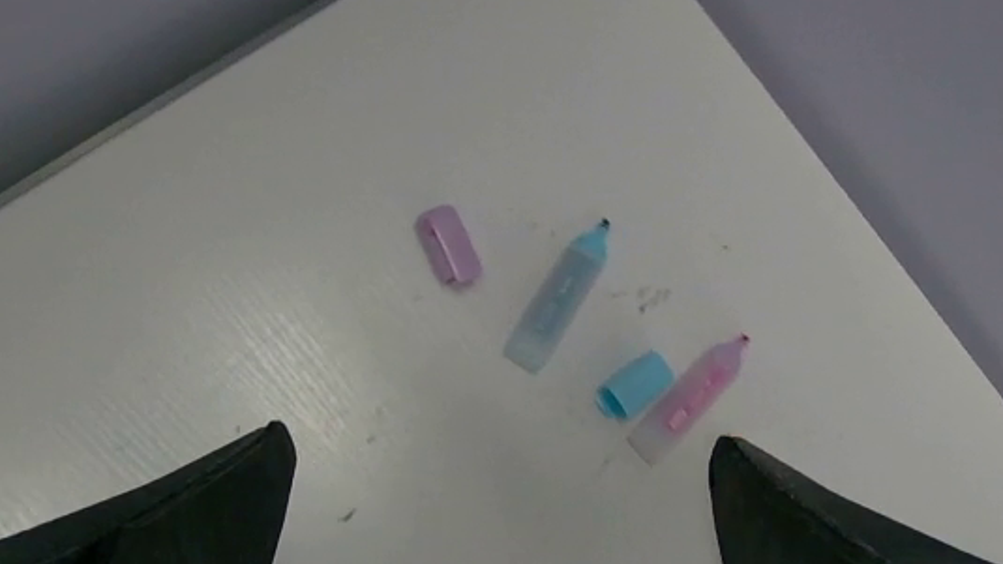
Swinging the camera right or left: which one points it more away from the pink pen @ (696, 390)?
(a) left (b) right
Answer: (a) left
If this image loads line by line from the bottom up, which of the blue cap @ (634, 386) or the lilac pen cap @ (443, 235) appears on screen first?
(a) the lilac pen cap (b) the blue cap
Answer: (b) the blue cap
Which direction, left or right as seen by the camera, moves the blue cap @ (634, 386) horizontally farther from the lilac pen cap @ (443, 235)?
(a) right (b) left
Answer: (a) right
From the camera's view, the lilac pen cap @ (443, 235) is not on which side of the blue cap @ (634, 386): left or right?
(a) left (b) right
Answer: (b) right
